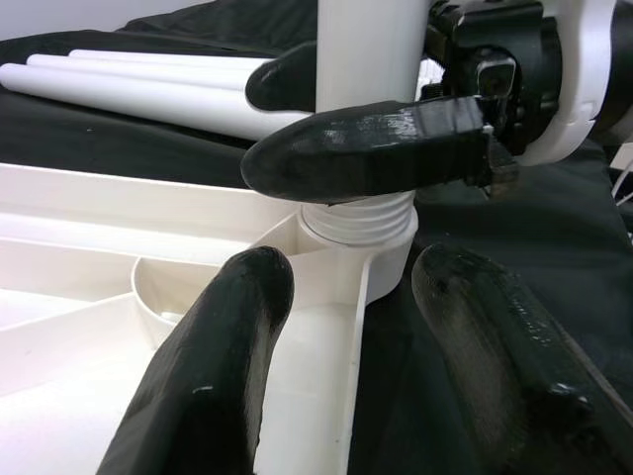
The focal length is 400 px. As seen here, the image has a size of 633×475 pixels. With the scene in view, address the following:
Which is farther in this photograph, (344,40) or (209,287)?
(344,40)

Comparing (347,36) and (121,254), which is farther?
(121,254)

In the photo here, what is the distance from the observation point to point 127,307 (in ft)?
0.55

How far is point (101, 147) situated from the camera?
12.40 inches

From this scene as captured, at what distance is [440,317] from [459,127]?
52 mm

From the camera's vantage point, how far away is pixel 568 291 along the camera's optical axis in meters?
0.22

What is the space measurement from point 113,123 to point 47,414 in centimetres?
24.7

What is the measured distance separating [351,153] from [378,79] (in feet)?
0.11

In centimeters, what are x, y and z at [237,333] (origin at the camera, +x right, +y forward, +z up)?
(-1.3, 6.3, -1.5)

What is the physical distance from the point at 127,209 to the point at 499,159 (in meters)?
0.19

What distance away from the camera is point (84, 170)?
29.6 centimetres

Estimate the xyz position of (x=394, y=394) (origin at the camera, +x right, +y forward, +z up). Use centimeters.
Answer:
(3.1, 16.9, -6.7)

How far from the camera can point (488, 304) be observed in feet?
0.22

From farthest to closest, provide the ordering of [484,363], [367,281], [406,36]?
[367,281], [406,36], [484,363]

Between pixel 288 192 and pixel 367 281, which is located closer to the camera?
pixel 288 192

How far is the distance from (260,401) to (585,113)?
0.12m

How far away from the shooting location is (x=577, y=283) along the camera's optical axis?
0.22 m

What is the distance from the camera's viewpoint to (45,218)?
230 millimetres

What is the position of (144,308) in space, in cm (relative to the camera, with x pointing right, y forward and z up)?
(-7.3, 17.0, -3.1)

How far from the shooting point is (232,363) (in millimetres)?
59

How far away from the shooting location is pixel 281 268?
0.317ft

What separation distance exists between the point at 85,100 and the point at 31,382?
0.26 m

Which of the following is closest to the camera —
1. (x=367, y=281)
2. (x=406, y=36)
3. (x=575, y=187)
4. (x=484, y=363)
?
(x=484, y=363)
